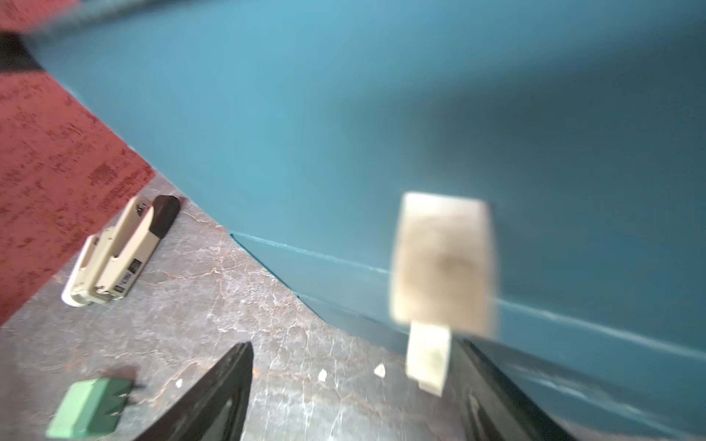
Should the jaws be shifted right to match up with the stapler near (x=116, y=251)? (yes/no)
No.

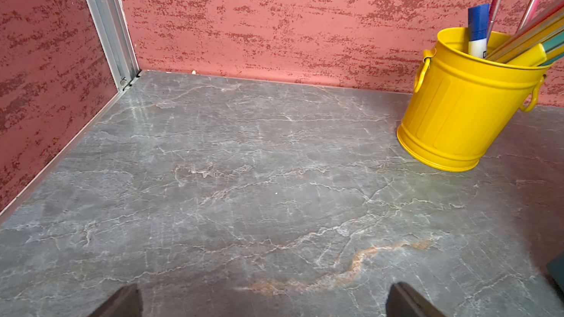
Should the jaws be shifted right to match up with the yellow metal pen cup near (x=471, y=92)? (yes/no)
Yes.

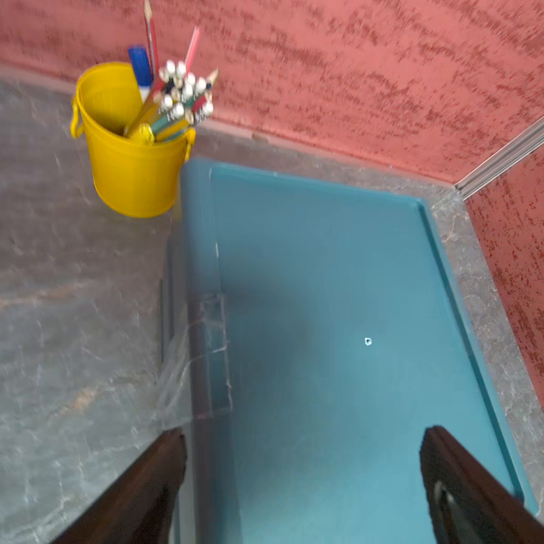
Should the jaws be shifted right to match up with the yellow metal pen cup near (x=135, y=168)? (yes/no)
No.

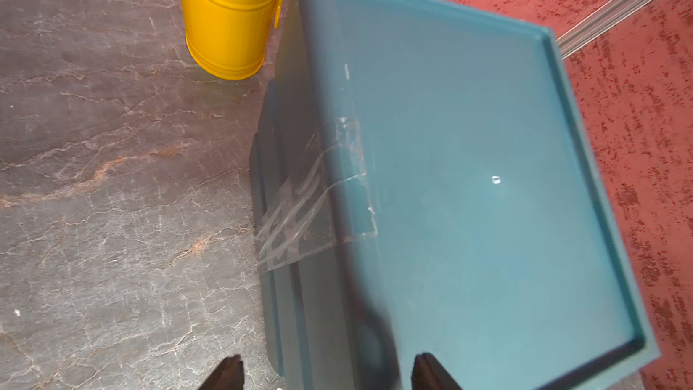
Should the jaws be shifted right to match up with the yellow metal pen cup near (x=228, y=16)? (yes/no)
No.

